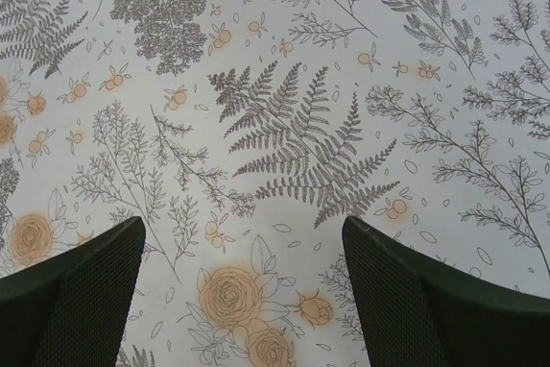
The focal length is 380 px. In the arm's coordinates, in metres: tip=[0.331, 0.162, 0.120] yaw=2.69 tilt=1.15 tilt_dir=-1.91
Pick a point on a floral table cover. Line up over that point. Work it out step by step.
Floral table cover: at (242, 95)
Spot straight below the gripper: (281, 247)
Error right in the image ≈ -0.027 m
Error up in the image ≈ 0.111 m
Image right, in the arm's axes = (cos(yaw), sin(yaw)) = (cos(2.69), sin(2.69)) = (-0.900, 0.436)
Image up, in the arm's axes = (-sin(yaw), cos(yaw)) = (-0.436, -0.900)
Move = error right * image right + error up * image up = -0.027 * (-0.900, 0.436) + 0.111 * (-0.436, -0.900) = (-0.024, -0.112) m
Target = tip + move = (0.331, 0.162) + (-0.024, -0.112) = (0.307, 0.050) m
Distance to move = sqrt((-0.024)^2 + (-0.112)^2) = 0.115 m
Already lined up (within 0.02 m)? 0.115 >= 0.02, so no
